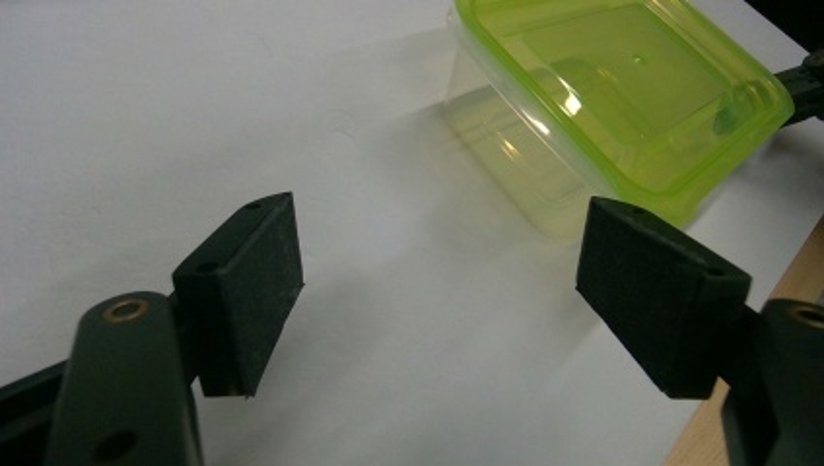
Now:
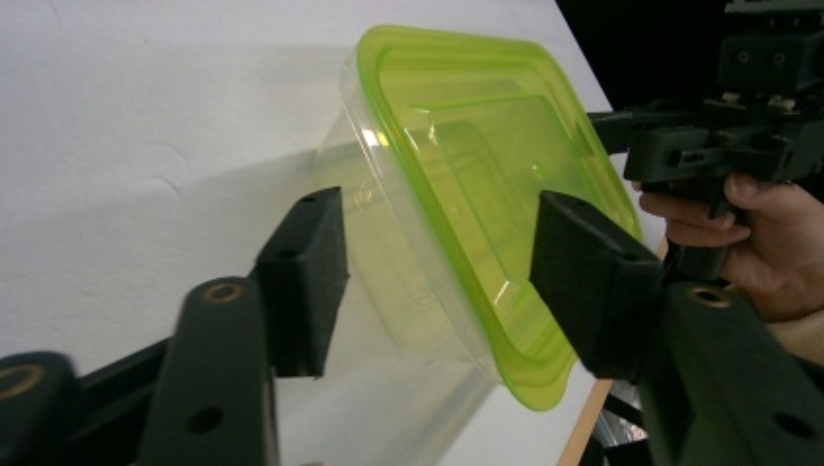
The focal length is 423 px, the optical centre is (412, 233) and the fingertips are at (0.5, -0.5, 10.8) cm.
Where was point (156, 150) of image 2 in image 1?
[334, 115]
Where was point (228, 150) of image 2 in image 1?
[379, 109]
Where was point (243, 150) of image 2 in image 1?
[390, 108]
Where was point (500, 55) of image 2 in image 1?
out of view
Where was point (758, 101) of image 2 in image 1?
out of view
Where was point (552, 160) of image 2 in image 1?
[653, 50]
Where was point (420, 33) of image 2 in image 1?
out of view
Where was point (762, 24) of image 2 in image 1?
out of view
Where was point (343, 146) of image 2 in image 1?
[464, 96]
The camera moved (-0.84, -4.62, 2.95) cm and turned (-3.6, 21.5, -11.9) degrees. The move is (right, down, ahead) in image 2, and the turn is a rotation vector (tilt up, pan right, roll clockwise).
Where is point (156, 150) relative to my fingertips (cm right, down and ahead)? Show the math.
Match in image 1: (334, 115)
Lens distortion: small
Without the rotation = (334, 115) rotated by (3.6, -21.5, 11.9) degrees = (181, 32)
Shift in y = 32 - 150 = -118 px
Pixels from centre = 32 - 233 = -201 px
Depth = (focal length * move down - pixels from centre * move ahead) / shift = (423 * (-4.62) - (-201) * 2.95) / (-118) = (-1954.26 - (-592.95)) / (-118) = -1361.31 / (-118) = 11.5 cm
Right of the camera = (x - centre x) * depth / focal length = (156 - 412) * 11.5 / 423 = -7.0 cm
Down from the camera = (y - centre y) * depth / focal length = (150 - 233) * 11.5 / 423 = -2.3 cm
Offset = (right, down, depth) - fingertips = (-7.0, -2.3, 11.5) - (0.5, -0.5, 10.8) = (-7.5, -1.8, 0.7) cm
Would closing now pinch that exact spot? no
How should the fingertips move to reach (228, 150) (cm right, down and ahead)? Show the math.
Match in image 1: (379, 109)
Lens distortion: small
Without the rotation = (379, 109) rotated by (3.6, -21.5, 11.9) degrees = (239, 43)
Shift in y = 43 - 150 = -107 px
Pixels from centre = 43 - 233 = -190 px
Depth = (focal length * move down - pixels from centre * move ahead) / shift = (423 * (-4.62) - (-190) * 2.95) / (-107) = (-1954.26 - (-560.5)) / (-107) = -1393.76 / (-107) = 13.0 cm
Right of the camera = (x - centre x) * depth / focal length = (228 - 412) * 13.0 / 423 = -5.7 cm
Down from the camera = (y - centre y) * depth / focal length = (150 - 233) * 13.0 / 423 = -2.6 cm
Offset = (right, down, depth) - fingertips = (-5.7, -2.6, 13.0) - (0.5, -0.5, 10.8) = (-6.2, -2.1, 2.2) cm
Would closing now pinch that exact spot? no
